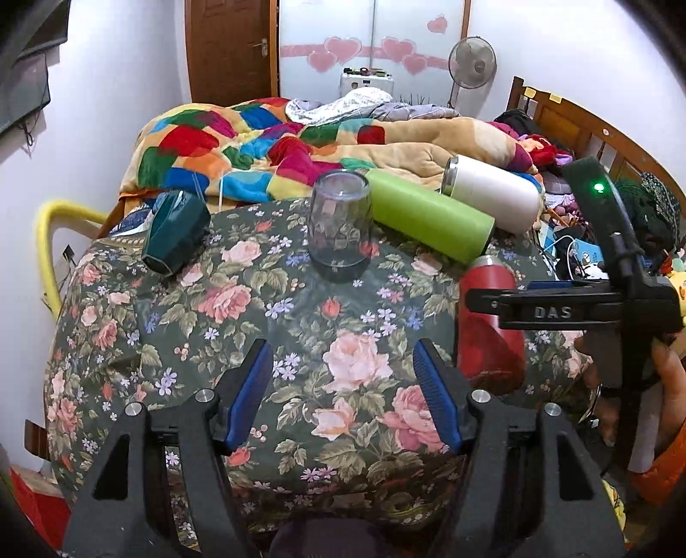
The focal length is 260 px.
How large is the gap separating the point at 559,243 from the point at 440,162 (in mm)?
475

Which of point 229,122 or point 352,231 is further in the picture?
point 229,122

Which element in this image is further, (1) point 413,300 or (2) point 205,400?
(1) point 413,300

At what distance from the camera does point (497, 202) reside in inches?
11.60

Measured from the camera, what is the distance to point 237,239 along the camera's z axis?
0.31m

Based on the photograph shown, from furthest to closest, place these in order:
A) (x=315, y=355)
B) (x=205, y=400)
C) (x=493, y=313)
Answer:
1. (x=315, y=355)
2. (x=493, y=313)
3. (x=205, y=400)

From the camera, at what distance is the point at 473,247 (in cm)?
25.3

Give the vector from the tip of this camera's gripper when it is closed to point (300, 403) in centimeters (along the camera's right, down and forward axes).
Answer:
(-3.6, 6.9, 6.5)

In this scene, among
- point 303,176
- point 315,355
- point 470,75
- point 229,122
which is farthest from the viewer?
point 470,75

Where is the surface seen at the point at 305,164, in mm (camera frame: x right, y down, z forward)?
(-89, -259, 570)

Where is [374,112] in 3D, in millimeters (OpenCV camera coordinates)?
(99, -541, 747)

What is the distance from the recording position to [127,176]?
56.6 cm

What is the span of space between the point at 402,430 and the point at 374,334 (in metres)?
0.09

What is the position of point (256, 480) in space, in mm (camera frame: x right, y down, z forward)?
(-69, 160, 153)

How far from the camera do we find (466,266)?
0.29 meters

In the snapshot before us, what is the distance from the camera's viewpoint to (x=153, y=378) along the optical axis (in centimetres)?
19.3

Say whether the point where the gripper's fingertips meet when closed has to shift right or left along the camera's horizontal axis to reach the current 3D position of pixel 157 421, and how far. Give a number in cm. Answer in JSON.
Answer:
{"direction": "left", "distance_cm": 5.8}

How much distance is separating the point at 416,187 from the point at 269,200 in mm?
358

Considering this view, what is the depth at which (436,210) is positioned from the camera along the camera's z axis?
0.890ft

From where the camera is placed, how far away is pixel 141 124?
1273 millimetres

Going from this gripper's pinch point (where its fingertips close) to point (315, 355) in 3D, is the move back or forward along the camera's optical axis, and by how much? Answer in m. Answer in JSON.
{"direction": "forward", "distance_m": 0.093}

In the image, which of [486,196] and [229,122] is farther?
[229,122]

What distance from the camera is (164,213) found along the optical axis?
25.2 centimetres

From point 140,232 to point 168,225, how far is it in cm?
37.8

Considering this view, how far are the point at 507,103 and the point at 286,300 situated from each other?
197.3 centimetres

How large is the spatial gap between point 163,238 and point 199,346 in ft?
0.42

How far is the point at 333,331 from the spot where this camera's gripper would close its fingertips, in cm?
11.0
